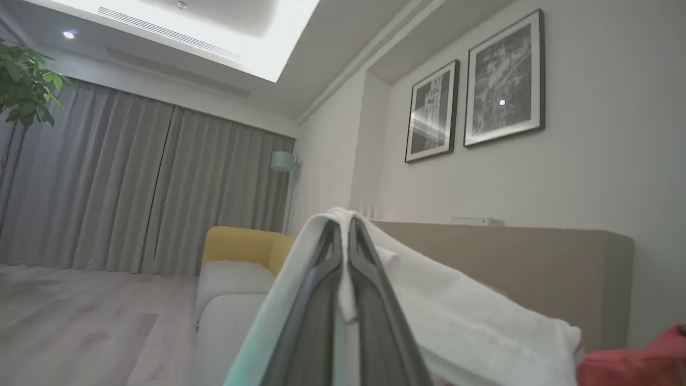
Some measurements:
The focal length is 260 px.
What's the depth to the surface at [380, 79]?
Approximately 2.265m.
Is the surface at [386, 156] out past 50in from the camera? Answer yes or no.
yes
